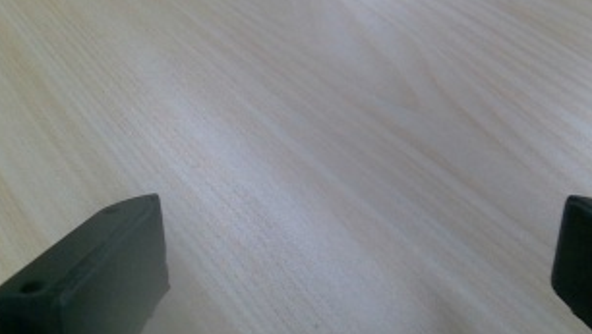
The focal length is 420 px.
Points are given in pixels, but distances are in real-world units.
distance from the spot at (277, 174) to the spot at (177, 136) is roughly 4.0 centimetres
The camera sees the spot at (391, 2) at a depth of 19.6 centimetres.
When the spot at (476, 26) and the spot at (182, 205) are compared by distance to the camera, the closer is the spot at (182, 205).
